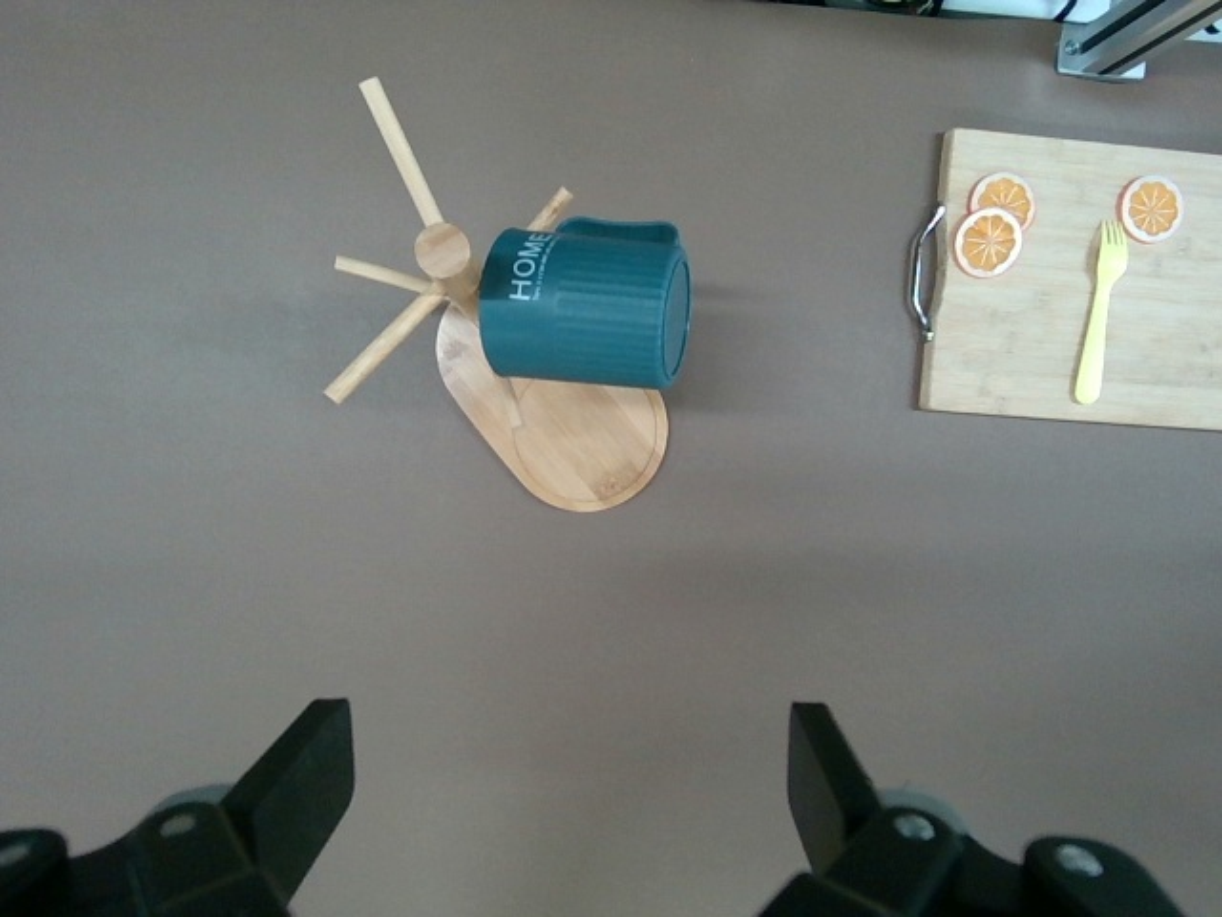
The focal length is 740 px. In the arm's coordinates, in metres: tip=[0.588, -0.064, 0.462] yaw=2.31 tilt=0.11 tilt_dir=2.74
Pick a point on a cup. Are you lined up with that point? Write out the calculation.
Cup: pixel (583, 308)
Where the gripper would land: (553, 516)
Error right in the image ~ 0.016 m
Error up in the image ~ 0.132 m
Image right, in the arm's axes = (cos(yaw), sin(yaw)) = (cos(2.31), sin(2.31)) = (-0.674, 0.739)
Image up, in the arm's axes = (-sin(yaw), cos(yaw)) = (-0.739, -0.674)
Move = error right * image right + error up * image up = 0.016 * (-0.674, 0.739) + 0.132 * (-0.739, -0.674) = (-0.108, -0.077) m
Target = tip + move = (0.588, -0.064) + (-0.108, -0.077) = (0.480, -0.141) m
Distance to move = sqrt((-0.108)**2 + (-0.077)**2) = 0.133 m
Lined up (within 0.02 m)? 0.133 >= 0.02, so no
